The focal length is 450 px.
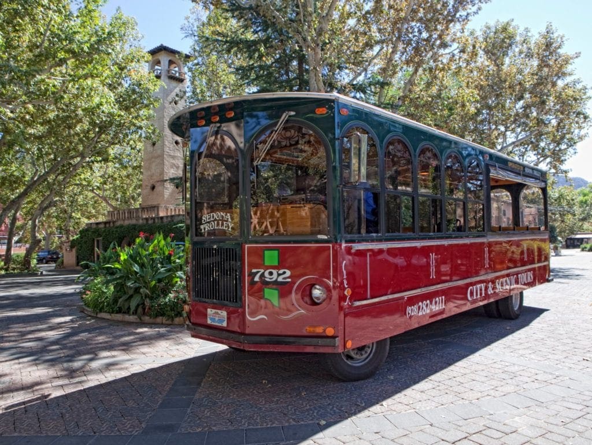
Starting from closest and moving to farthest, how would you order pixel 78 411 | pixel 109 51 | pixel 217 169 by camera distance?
pixel 78 411 < pixel 217 169 < pixel 109 51

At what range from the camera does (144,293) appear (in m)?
8.55

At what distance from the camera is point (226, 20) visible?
17922 millimetres

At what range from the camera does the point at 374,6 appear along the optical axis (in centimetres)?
1413

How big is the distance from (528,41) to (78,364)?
24.5 meters

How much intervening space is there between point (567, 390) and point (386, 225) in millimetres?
2523

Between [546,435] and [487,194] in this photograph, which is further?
[487,194]

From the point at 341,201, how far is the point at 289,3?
10.5m

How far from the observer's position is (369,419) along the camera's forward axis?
405 centimetres

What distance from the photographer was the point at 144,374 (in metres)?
5.51

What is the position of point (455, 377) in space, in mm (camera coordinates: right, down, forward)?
(1839, 1776, 5219)

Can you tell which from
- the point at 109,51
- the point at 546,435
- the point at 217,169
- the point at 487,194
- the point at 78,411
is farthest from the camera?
the point at 109,51

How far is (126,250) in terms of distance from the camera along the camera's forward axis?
9.16 metres

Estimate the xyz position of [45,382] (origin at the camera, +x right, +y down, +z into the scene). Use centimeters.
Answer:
(-290, 186, 526)

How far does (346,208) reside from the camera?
4.67 metres

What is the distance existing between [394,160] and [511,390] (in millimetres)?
2816

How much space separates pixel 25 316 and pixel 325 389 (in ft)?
26.1

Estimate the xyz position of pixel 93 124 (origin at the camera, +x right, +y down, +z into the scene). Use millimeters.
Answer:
(-9569, -4627, 21484)

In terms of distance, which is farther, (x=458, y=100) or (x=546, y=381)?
(x=458, y=100)

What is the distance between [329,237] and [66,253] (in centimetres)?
3408

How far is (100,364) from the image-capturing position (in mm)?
5977

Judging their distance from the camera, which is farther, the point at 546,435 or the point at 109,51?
the point at 109,51

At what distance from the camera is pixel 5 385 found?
5184 millimetres
